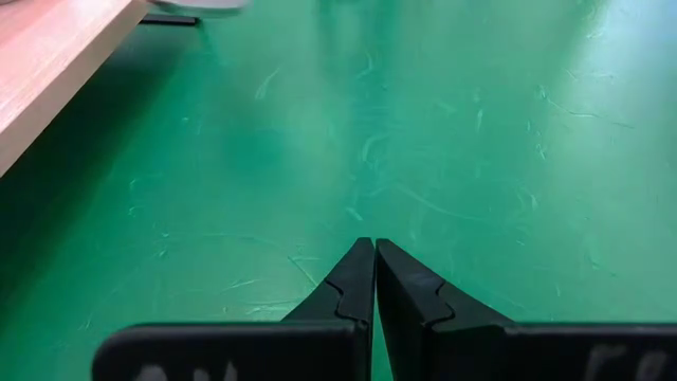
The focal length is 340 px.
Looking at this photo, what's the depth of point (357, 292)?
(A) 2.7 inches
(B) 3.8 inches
(A)
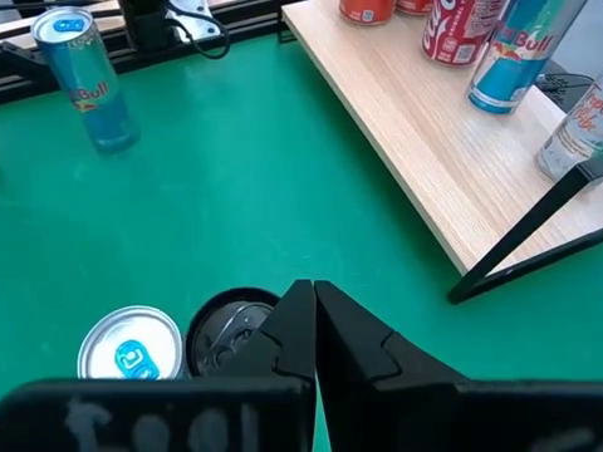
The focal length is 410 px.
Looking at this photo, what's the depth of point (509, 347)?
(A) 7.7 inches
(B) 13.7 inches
(B)
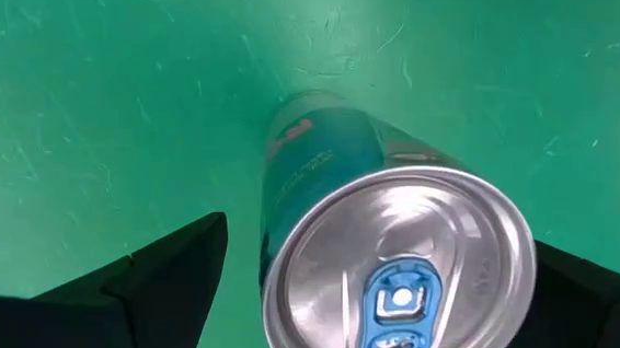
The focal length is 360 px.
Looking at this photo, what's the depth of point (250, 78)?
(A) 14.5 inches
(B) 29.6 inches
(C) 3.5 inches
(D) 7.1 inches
(D)
